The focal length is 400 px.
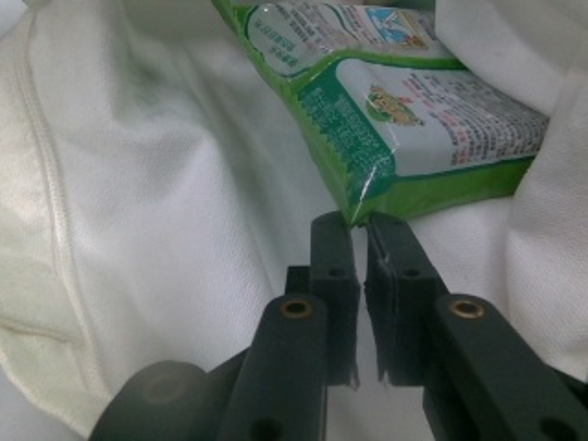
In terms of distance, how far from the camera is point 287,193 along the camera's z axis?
0.527 feet

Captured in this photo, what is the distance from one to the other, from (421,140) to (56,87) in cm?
11.4

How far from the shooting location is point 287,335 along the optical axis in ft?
0.203

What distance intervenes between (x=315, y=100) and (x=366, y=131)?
0.054ft

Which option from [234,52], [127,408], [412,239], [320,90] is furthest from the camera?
[234,52]

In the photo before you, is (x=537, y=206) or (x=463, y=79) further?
(x=463, y=79)

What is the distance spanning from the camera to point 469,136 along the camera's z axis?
0.402 feet

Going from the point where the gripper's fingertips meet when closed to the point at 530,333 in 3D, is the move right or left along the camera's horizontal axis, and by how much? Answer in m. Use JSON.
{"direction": "right", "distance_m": 0.048}

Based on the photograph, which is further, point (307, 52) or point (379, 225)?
point (307, 52)

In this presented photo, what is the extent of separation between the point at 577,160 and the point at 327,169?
0.070 m

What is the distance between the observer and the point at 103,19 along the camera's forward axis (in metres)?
0.132

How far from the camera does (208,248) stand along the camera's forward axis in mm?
122

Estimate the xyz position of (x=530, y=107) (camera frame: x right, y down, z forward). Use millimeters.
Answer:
(89, -43, 144)

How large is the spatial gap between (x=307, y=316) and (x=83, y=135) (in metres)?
0.097

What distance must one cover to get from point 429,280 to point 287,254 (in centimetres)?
8.0

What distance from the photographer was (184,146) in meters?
0.128

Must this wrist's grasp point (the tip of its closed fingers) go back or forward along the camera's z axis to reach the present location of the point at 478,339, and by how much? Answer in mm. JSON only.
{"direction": "back", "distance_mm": 53}

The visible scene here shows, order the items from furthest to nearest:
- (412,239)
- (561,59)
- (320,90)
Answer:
(561,59), (320,90), (412,239)

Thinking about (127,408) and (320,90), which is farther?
(320,90)

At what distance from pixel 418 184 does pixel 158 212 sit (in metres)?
0.078

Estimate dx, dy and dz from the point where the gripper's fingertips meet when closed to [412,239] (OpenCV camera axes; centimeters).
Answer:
(1.0, -0.2, -2.5)

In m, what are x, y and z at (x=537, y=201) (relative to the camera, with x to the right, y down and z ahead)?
(0.073, -0.006, 0.114)

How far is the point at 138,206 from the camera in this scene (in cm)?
12.7

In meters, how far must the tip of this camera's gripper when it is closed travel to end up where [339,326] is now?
0.040

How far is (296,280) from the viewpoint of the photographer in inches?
3.29

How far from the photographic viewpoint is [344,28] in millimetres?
145

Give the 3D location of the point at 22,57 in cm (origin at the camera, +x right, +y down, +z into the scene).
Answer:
(-8.5, -5.1, 13.1)
